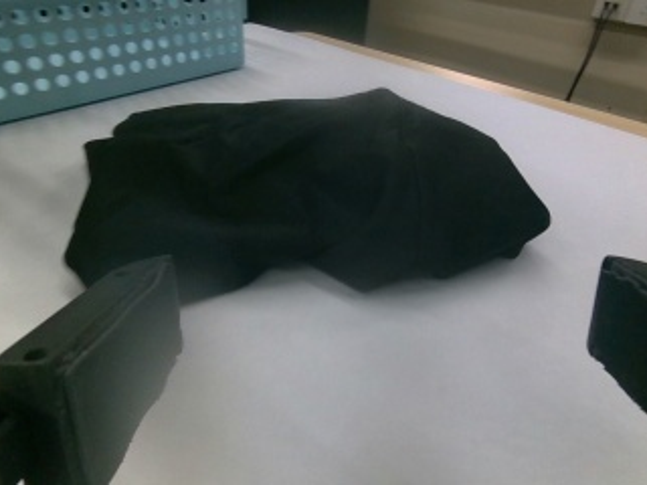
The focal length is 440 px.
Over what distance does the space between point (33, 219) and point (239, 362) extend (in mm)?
159

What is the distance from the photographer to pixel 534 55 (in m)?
1.33

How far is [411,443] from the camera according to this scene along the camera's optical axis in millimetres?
148

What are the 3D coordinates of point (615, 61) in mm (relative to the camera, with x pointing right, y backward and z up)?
(830, -1198, 514)

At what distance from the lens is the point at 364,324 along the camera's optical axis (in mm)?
190

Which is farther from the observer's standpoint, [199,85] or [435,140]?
[199,85]

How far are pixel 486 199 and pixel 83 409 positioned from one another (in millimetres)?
189

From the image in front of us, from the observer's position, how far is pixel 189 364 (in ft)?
0.57

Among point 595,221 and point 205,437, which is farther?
point 595,221

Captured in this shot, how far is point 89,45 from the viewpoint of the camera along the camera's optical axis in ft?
1.16

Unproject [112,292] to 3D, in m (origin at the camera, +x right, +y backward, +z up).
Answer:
(-0.036, -0.077, -0.009)

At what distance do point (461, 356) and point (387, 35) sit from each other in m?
1.68

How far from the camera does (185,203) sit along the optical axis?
0.22 m

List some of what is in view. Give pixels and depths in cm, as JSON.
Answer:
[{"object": "blue basket", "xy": [79, 49], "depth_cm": 35.1}]

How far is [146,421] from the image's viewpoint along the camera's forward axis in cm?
15.6

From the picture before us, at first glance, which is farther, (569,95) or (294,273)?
(569,95)

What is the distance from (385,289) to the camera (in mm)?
206

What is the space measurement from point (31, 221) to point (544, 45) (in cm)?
146.7
